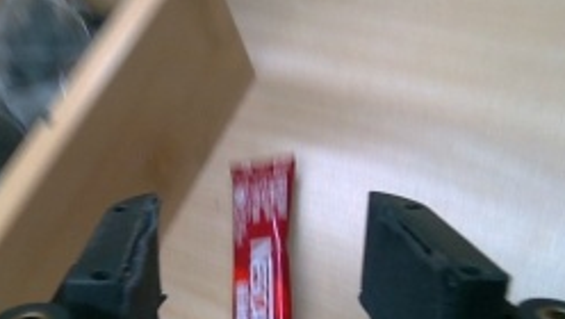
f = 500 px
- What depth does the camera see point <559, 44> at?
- That's 20.6 cm.
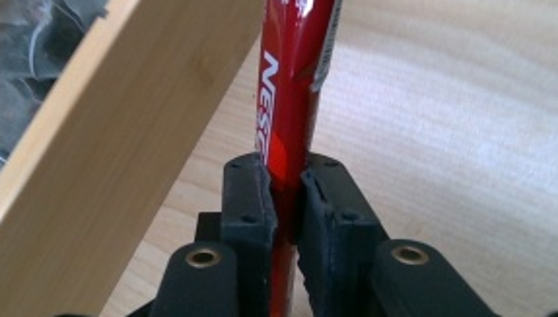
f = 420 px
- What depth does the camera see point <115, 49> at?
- That's 13.7 cm.
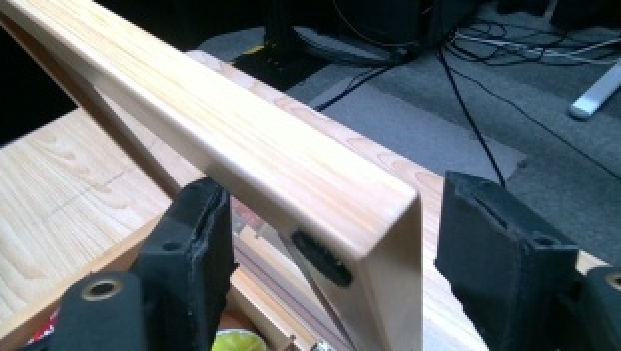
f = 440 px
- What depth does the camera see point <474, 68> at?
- That's 169.6 cm.
